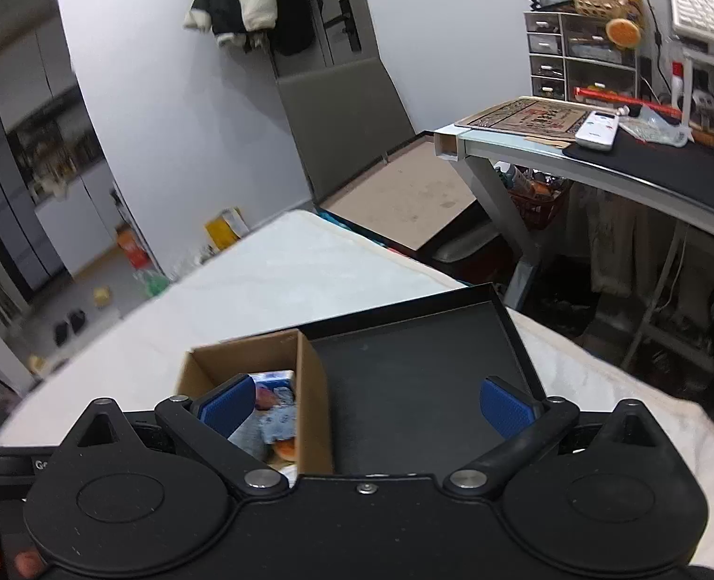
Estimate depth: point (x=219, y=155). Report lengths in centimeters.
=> Roughly 143.3 cm
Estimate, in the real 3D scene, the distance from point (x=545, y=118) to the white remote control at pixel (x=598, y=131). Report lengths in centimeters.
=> Roughly 12.6 cm
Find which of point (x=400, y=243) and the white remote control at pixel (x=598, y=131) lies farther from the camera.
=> Point (x=400, y=243)
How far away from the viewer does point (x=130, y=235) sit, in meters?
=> Roughly 1.791 m
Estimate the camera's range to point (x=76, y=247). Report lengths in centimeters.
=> Roughly 199.7 cm
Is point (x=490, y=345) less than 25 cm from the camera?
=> No
